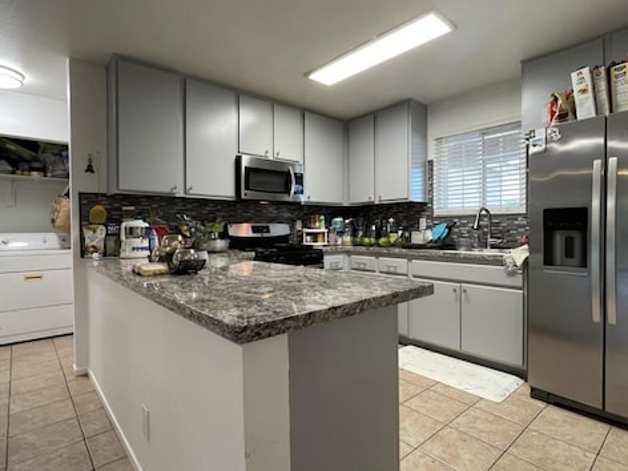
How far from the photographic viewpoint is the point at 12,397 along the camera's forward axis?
2.29m

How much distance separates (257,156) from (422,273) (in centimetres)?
183

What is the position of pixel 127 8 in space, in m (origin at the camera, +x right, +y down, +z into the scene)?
(-1.07, -1.30, 1.99)

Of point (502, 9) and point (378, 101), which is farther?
point (378, 101)

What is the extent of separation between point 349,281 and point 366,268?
2197 millimetres

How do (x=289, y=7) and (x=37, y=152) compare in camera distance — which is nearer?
(x=289, y=7)

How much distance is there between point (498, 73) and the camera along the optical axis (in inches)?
111

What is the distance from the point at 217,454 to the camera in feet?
2.79

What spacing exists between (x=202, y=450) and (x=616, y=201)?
219cm

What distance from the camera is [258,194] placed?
320 centimetres

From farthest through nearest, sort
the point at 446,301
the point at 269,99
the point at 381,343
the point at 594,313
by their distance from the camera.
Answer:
the point at 269,99 > the point at 446,301 > the point at 594,313 > the point at 381,343

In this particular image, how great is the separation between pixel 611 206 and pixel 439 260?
120cm

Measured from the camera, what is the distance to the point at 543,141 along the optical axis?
6.70 feet

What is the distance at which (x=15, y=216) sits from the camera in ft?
12.1

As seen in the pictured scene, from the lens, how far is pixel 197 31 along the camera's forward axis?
2226mm

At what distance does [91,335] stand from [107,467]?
3.75ft

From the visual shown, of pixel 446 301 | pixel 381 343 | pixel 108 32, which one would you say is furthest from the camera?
pixel 446 301

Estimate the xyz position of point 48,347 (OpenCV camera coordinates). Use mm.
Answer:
(-2453, 1039, 3238)

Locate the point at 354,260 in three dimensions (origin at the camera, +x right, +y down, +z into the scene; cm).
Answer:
(41, 25, 349)

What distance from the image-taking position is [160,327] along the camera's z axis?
4.00 feet

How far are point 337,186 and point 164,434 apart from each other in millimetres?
3077

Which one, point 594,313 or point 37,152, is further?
point 37,152

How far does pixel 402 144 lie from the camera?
3442 mm
